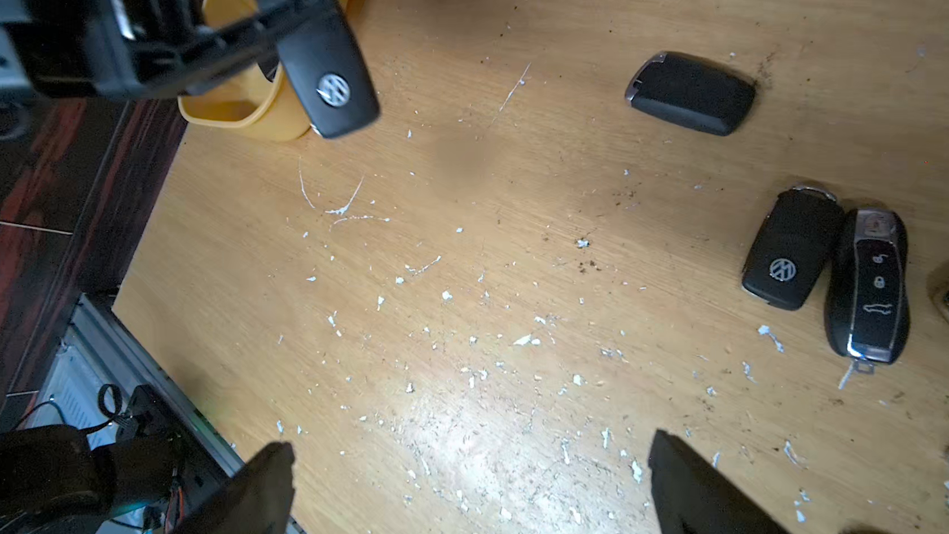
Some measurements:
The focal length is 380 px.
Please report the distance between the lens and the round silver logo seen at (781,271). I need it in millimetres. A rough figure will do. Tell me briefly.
Close to 217 millimetres.
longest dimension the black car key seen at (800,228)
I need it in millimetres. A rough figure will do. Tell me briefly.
68 millimetres or so.
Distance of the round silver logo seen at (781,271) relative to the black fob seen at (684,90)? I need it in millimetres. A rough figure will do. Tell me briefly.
Roughly 122 millimetres.
